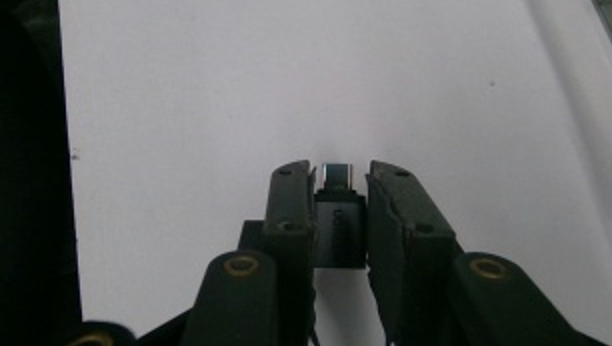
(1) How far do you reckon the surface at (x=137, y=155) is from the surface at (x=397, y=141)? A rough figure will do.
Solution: around 8 centimeters
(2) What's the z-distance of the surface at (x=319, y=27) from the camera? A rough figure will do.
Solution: around 14 centimeters
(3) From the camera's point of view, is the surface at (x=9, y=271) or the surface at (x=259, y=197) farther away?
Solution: the surface at (x=9, y=271)
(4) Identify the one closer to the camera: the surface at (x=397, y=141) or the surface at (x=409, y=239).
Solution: the surface at (x=409, y=239)
